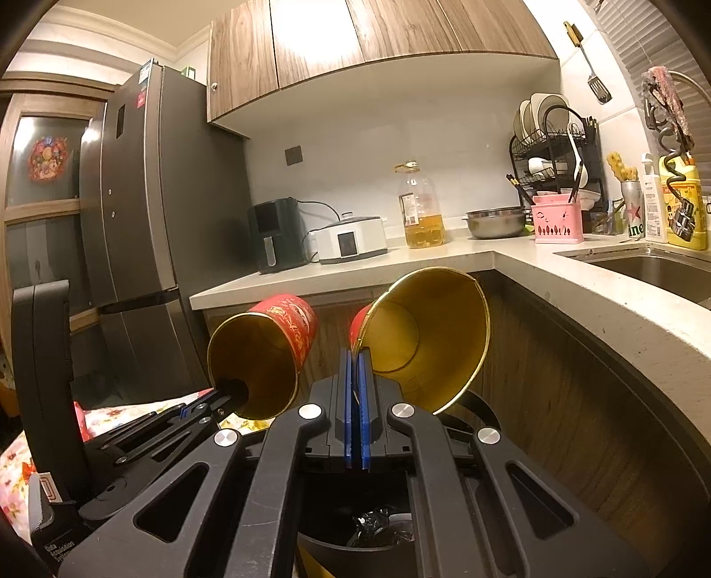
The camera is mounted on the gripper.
**Question:** Who's closer to the camera, the fridge at column 147, row 200 or the spot at column 137, row 387?
**Answer:** The fridge at column 147, row 200

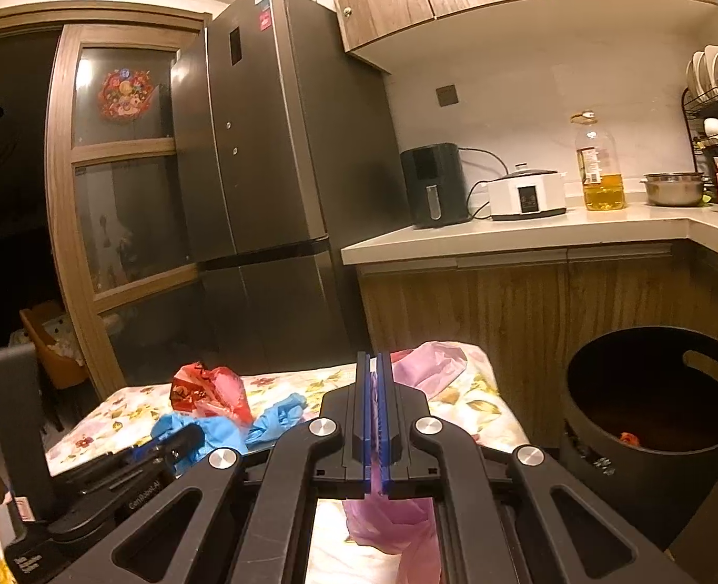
**Question:** Who's closer to the camera, the spot at column 138, row 259 or the grey fridge at column 268, row 176?
**Answer:** The grey fridge at column 268, row 176

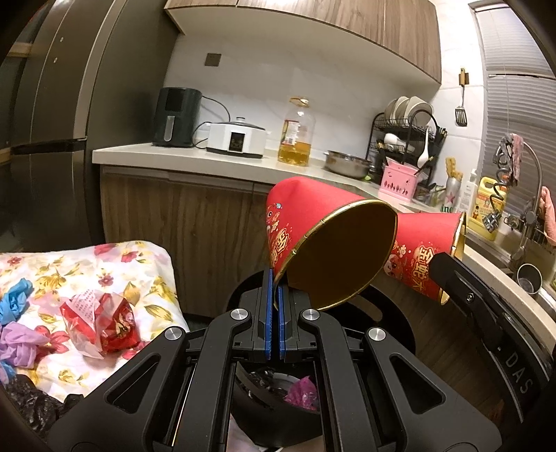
**Question:** Who's closer to the camera, the spot at column 379, row 64 or the spot at column 455, row 259?
**Answer:** The spot at column 455, row 259

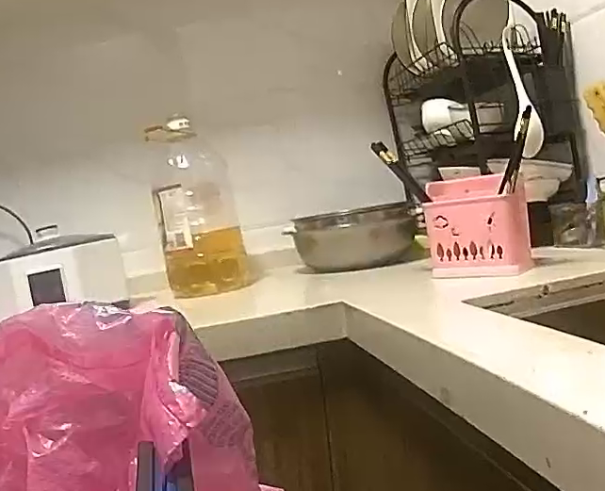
**Question:** Who's closer to the camera, the white L-shaped counter at column 589, row 420 or the spot at column 434, row 73?
**Answer:** The white L-shaped counter at column 589, row 420

